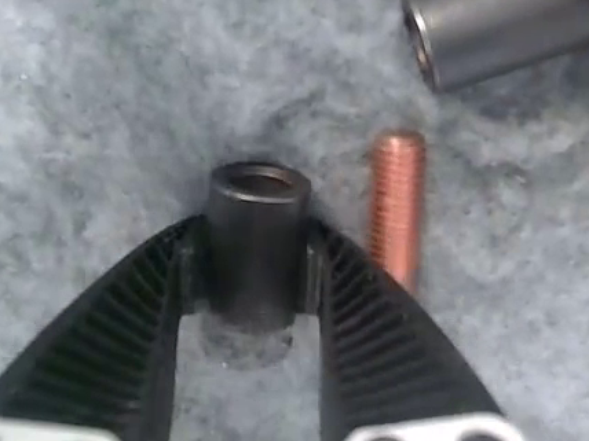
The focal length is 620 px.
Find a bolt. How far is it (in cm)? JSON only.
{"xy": [395, 221], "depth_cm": 12.0}
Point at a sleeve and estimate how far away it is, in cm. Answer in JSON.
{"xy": [258, 212], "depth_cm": 10.7}
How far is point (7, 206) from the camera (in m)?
0.130
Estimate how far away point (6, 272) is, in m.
0.134
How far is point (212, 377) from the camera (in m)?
0.142
